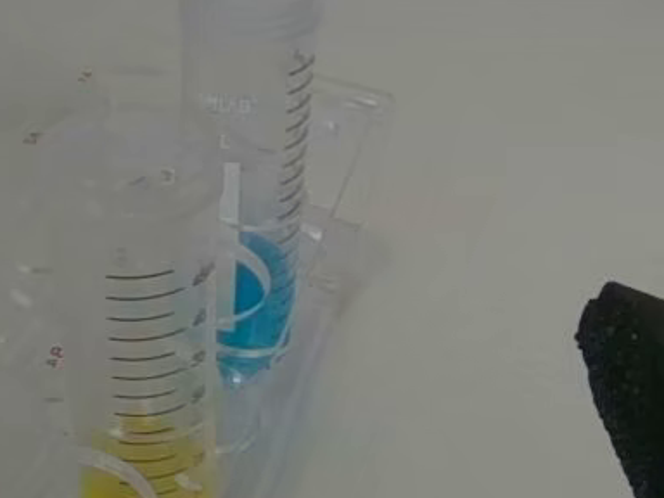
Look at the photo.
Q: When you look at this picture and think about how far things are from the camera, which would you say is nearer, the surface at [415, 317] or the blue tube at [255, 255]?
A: the blue tube at [255, 255]
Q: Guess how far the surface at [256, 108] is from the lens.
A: 9.9 inches
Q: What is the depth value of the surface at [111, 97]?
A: 17.5 inches
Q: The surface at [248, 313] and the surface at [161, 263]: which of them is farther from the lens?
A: the surface at [248, 313]
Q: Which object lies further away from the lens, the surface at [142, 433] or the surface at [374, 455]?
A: the surface at [374, 455]
